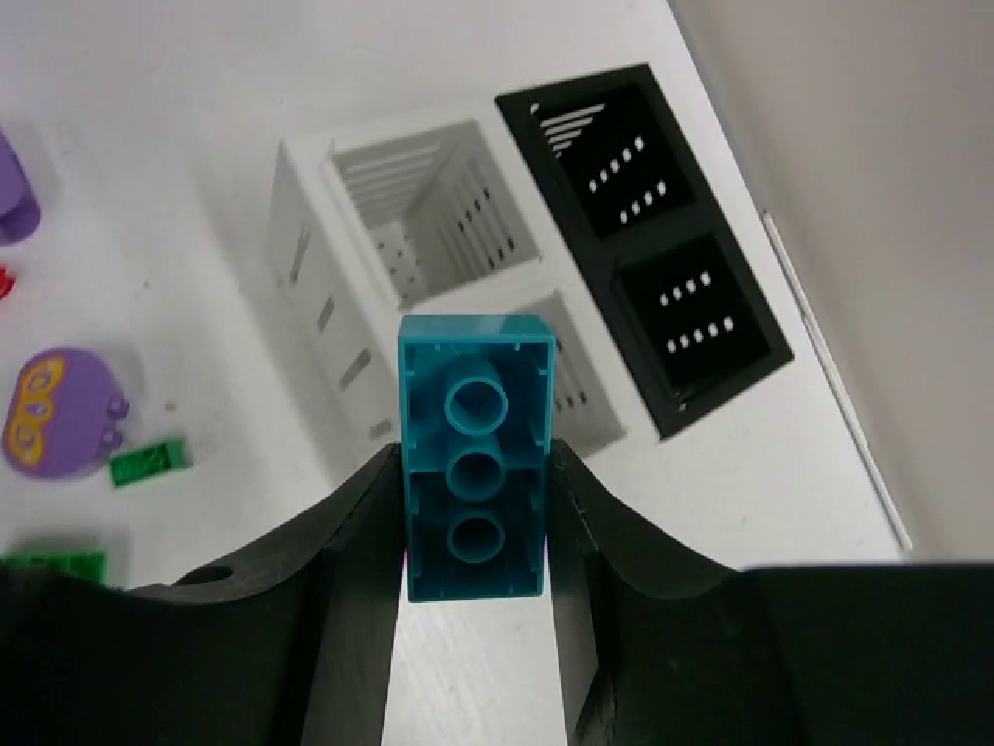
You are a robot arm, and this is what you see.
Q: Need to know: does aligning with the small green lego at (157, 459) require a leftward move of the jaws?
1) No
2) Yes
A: 2
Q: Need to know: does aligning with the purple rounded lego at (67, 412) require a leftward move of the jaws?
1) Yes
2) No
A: 1
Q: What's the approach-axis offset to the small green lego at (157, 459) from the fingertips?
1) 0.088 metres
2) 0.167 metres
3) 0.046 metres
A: 1
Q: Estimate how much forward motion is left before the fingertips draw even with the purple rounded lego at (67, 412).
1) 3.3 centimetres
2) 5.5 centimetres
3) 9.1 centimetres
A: 3
